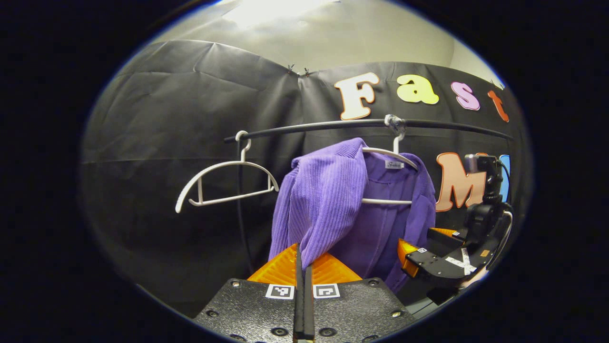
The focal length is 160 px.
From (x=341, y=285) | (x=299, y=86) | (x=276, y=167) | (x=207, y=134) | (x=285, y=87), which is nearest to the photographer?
(x=341, y=285)

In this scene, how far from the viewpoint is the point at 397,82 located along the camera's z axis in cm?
55.6

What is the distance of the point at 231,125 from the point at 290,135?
1.130ft

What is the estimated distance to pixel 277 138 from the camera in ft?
2.31

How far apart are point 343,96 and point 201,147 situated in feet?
2.55

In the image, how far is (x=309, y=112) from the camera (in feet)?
2.92

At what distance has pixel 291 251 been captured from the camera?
11.4cm

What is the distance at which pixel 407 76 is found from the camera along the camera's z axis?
0.51 m

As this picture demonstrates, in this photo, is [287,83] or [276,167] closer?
[276,167]

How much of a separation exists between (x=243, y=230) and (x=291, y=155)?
0.51 m

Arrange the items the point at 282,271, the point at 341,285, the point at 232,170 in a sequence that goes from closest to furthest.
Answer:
the point at 341,285
the point at 282,271
the point at 232,170

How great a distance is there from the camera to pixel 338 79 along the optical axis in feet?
2.56

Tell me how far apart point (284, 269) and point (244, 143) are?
386 millimetres

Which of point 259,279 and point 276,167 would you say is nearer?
point 259,279

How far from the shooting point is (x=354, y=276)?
0.244 ft

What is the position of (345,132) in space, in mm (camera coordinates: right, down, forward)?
(211, -245, 740)

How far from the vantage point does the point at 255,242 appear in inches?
22.39

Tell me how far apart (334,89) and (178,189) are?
0.98 meters

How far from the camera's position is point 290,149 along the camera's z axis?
0.78 meters

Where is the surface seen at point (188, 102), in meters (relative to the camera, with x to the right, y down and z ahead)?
(-0.394, -0.278, 0.345)

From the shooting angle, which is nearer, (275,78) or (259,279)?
(259,279)

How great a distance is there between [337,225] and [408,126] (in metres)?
0.27

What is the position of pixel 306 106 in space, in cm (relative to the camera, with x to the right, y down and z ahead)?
(1.2, -50.8, 91.2)
